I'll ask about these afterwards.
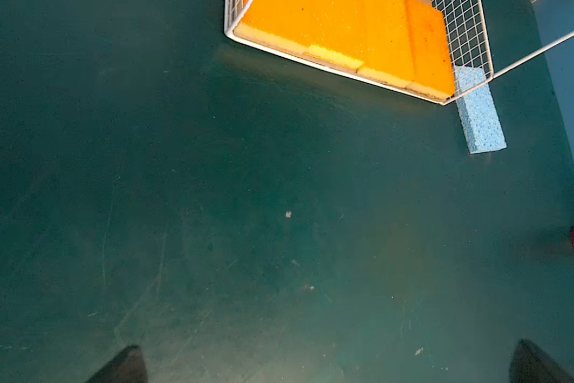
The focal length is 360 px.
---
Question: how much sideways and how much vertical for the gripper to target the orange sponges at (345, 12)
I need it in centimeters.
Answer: 2.1 right, 3.7 up

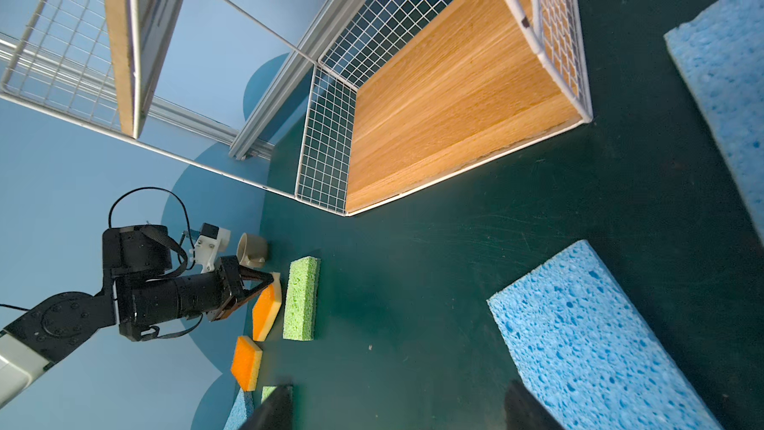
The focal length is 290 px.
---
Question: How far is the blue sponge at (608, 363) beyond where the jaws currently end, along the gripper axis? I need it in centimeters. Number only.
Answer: 4.5

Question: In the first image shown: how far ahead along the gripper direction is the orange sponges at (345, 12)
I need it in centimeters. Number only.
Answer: 32.8

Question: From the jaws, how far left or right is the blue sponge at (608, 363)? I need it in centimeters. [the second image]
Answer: 11.7 right

